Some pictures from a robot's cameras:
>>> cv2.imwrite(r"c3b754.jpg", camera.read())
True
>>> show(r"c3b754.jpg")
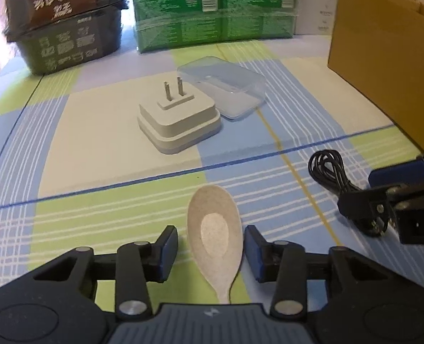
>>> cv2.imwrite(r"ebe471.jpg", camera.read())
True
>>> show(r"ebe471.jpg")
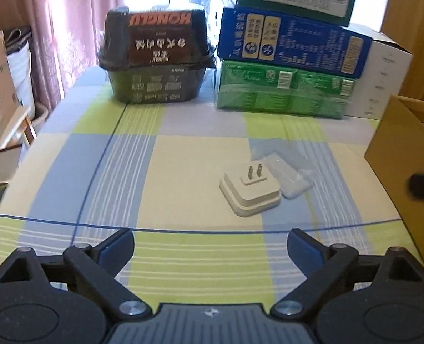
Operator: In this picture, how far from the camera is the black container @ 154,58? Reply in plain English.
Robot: The camera is separated from the black container @ 154,58 by 37.8 cm.
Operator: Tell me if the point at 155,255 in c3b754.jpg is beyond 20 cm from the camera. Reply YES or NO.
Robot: NO
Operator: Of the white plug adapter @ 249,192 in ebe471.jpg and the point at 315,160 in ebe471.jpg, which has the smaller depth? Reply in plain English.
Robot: Looking at the white plug adapter @ 249,192 in ebe471.jpg and the point at 315,160 in ebe471.jpg, the camera sits closer to the white plug adapter @ 249,192 in ebe471.jpg.
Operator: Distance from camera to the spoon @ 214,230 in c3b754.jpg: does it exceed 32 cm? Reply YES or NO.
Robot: NO
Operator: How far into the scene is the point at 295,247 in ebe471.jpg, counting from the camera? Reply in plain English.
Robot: Relative to the camera, the point at 295,247 in ebe471.jpg sits at a depth of 12.5 cm.
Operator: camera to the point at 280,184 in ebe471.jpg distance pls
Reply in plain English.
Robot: The estimated depth of the point at 280,184 in ebe471.jpg from the camera is 34.0 cm.
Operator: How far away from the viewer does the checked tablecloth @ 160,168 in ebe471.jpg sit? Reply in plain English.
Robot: The checked tablecloth @ 160,168 in ebe471.jpg appears at a camera distance of 34.5 cm.
